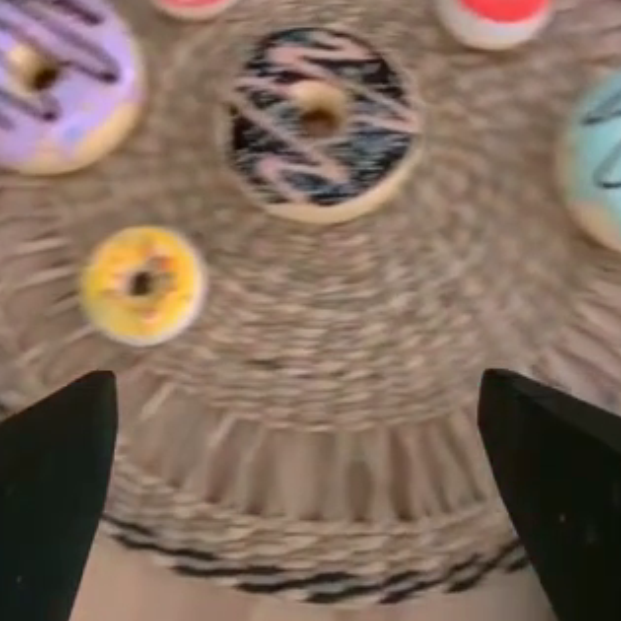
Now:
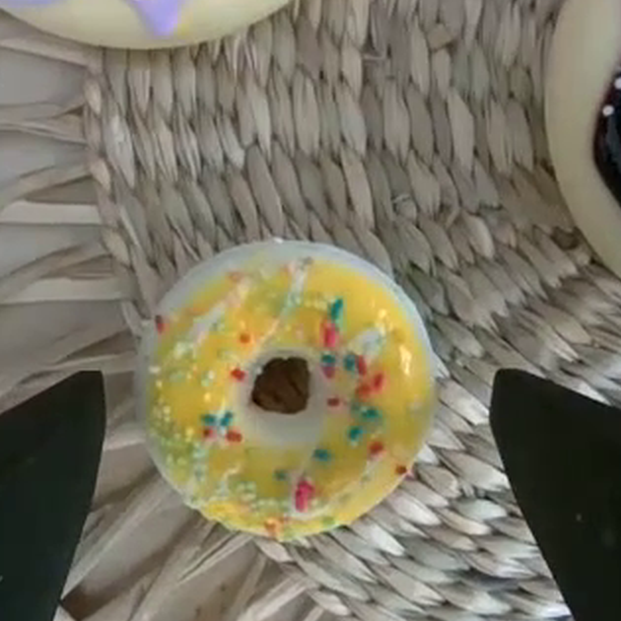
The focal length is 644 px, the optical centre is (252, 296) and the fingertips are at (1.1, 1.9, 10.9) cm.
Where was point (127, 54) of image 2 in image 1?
[61, 177]
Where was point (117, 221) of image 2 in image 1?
[68, 243]
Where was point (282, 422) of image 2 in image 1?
[141, 297]
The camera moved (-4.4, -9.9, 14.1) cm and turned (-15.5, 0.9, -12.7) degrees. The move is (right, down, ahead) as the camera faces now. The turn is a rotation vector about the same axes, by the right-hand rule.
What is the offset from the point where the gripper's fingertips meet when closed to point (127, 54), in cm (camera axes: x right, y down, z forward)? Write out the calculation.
Same point in image 1: (61, 177)
Lens distortion: small
Corrected for the turn = (61, 177) rotated by (15.5, -0.9, 12.7) degrees = (84, -64)
Parallax in y = -64 − 54 = -118 px
Pixels from centre = -64 − 296 = -360 px
Depth = (focal length × move down − pixels from centre × move ahead) / parallax = (644 × (-9.9) − (-360) × 14.1) / (-118) = (-6375.6 − (-5076)) / (-118) = -1299.6 / (-118) = 11.0 cm
Right of the camera = (x − centre x) × depth / focal length = (127 − 252) × 11.0 / 644 = -2.1 cm
Down from the camera = (y − centre y) × depth / focal length = (54 − 296) × 11.0 / 644 = -4.1 cm
From the fingertips = (right, down, depth) − fingertips = (-2.1, -4.1, 11.0) − (1.1, 1.9, 10.9) = (-3.2, -6.0, 0.1) cm
Between the fingers? no
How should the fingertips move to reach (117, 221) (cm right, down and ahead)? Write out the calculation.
Same point in image 1: (68, 243)
Lens distortion: small
Corrected for the turn = (68, 243) rotated by (15.5, -0.9, 12.7) degrees = (81, 15)
Parallax in y = 15 − 221 = -206 px
Pixels from centre = 15 − 296 = -281 px
Depth = (focal length × move down − pixels from centre × move ahead) / parallax = (644 × (-9.9) − (-281) × 14.1) / (-206) = (-6375.6 − (-3962.1)) / (-206) = -2413.5 / (-206) = 11.7 cm
Right of the camera = (x − centre x) × depth / focal length = (117 − 252) × 11.7 / 644 = -2.5 cm
Down from the camera = (y − centre y) × depth / focal length = (221 − 296) × 11.7 / 644 = -1.4 cm
From the fingertips = (right, down, depth) − fingertips = (-2.5, -1.4, 11.7) − (1.1, 1.9, 10.9) = (-3.6, -3.3, 0.8) cm
Between the fingers? no
